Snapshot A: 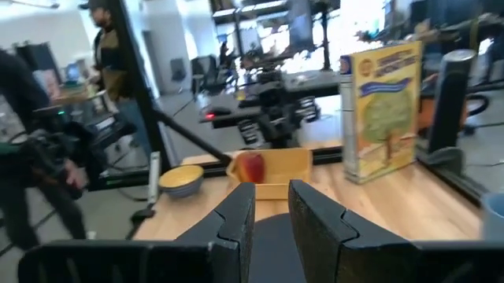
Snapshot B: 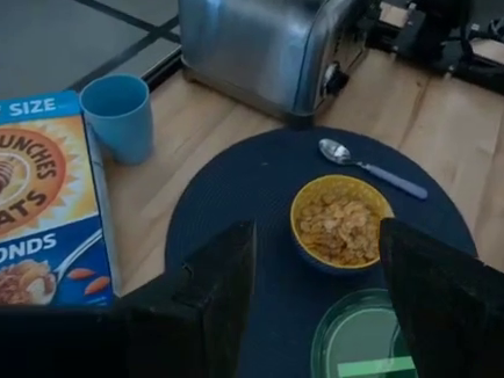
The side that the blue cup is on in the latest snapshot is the left.
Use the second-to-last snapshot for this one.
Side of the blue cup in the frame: right.
